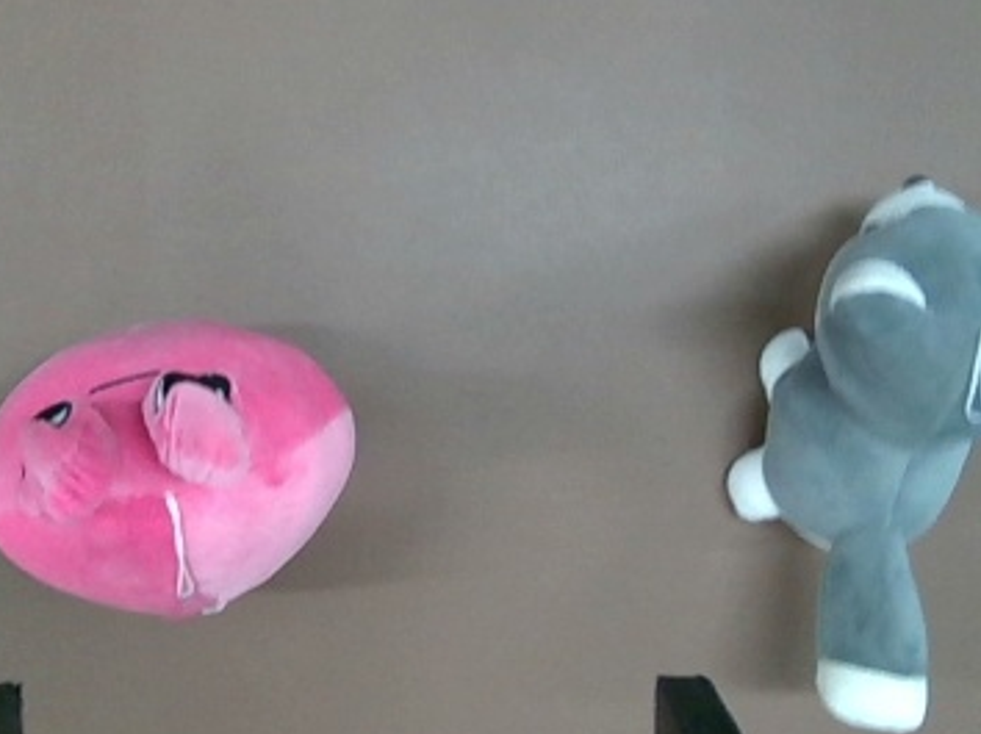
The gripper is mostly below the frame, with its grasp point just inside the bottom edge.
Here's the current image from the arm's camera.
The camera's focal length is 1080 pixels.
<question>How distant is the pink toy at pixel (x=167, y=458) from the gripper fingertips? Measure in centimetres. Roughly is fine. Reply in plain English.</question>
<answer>The distance from the fingertips to the pink toy at pixel (x=167, y=458) is 30 cm.</answer>
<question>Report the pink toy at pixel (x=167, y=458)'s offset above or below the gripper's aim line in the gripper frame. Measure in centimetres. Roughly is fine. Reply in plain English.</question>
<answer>In the gripper's own frame, the vertical correction needed to align with the pink toy at pixel (x=167, y=458) is 4 cm down.</answer>
